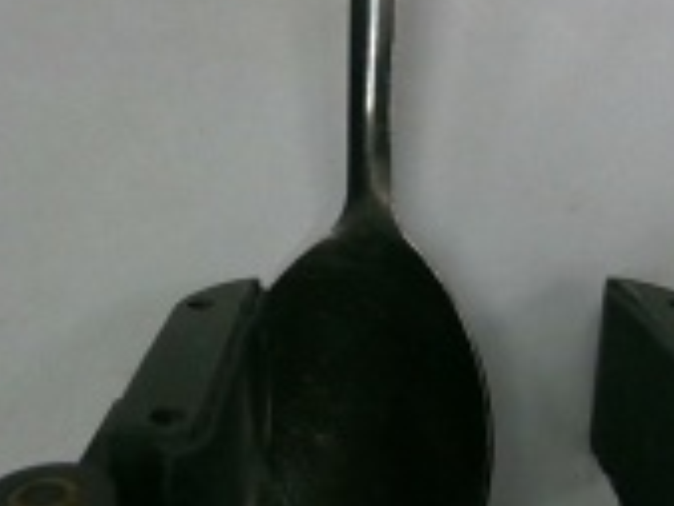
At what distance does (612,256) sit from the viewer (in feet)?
0.35

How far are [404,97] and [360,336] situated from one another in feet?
0.11

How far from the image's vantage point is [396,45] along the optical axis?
0.11m

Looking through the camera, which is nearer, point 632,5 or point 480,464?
point 480,464

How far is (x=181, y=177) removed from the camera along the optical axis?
0.11m

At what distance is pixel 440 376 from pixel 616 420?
0.02 metres

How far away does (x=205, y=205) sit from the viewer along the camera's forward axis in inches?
4.29

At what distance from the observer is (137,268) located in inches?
4.31

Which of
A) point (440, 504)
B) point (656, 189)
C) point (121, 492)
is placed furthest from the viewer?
point (656, 189)

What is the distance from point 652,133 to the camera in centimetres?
10.5

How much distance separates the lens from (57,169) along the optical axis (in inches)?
4.34

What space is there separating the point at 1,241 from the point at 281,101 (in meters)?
0.04

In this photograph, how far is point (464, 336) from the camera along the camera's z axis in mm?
87

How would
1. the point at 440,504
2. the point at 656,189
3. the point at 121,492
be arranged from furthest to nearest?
the point at 656,189 > the point at 440,504 > the point at 121,492

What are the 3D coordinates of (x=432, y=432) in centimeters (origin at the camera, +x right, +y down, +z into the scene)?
(1.0, 1.8, 8.6)

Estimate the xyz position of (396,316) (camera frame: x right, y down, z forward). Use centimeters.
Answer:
(0.6, 0.7, 8.8)

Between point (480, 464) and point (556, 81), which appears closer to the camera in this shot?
point (480, 464)

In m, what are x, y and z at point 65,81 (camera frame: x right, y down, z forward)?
(-0.034, -0.022, 0.110)

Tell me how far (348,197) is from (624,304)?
0.04 meters

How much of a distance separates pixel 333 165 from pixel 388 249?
17mm

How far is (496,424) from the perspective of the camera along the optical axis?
0.11 meters

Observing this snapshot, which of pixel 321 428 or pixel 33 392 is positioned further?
pixel 33 392

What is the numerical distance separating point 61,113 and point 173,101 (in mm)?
14
